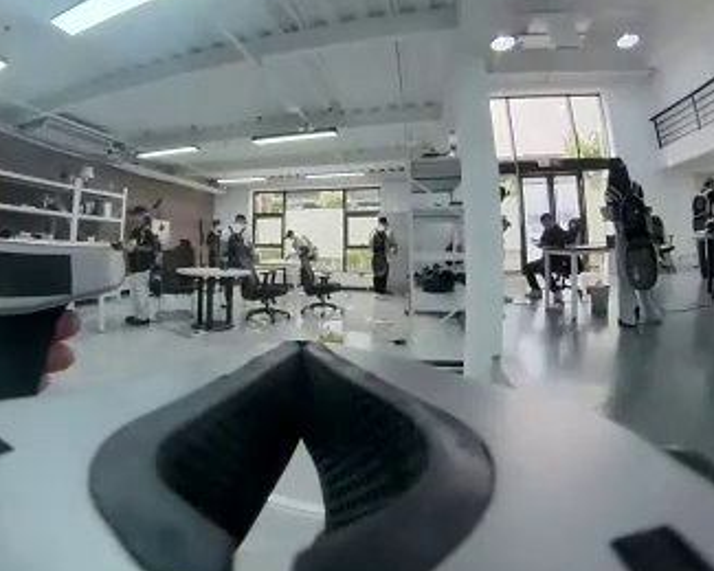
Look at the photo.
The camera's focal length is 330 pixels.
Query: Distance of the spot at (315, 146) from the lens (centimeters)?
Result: 446.9 cm
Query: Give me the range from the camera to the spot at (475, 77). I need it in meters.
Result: 2.363 m
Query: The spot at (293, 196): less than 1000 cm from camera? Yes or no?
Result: Yes
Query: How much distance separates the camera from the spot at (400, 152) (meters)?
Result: 4.671 m
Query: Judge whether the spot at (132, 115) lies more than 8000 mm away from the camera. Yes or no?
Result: No
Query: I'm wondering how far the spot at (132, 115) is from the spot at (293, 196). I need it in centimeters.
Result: 273.6 cm
